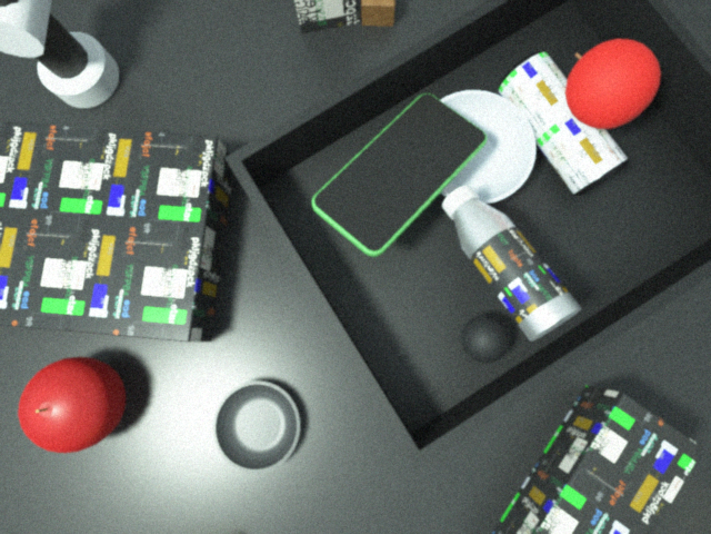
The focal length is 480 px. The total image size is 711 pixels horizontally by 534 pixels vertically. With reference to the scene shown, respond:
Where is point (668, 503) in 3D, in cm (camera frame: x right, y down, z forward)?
(23.8, 17.9, 36.2)

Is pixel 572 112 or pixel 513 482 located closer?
pixel 572 112

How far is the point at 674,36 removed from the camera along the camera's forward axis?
0.42 m

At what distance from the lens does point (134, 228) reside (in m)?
0.42

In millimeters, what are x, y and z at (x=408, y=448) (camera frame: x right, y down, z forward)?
(41, 141, 369)

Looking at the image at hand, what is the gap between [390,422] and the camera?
14.68 inches

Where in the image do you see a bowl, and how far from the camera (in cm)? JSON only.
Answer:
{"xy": [256, 426], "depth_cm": 44.4}

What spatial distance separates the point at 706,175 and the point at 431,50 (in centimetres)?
29.8

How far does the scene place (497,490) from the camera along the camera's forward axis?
0.43 m

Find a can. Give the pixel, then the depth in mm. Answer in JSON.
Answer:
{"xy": [559, 127], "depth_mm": 431}

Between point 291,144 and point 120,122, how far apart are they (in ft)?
0.67

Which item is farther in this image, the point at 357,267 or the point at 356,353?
the point at 357,267

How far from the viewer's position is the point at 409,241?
46.8 cm

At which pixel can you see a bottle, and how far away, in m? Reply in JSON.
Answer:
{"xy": [510, 265], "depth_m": 0.370}

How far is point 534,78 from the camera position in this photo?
435 millimetres

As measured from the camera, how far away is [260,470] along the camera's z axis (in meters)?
0.43

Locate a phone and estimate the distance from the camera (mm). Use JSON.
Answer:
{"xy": [399, 174], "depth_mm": 416}

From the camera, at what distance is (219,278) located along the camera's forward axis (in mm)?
470

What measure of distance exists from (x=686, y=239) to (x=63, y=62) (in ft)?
2.02

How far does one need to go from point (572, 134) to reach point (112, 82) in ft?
1.50

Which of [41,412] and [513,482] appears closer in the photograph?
[41,412]
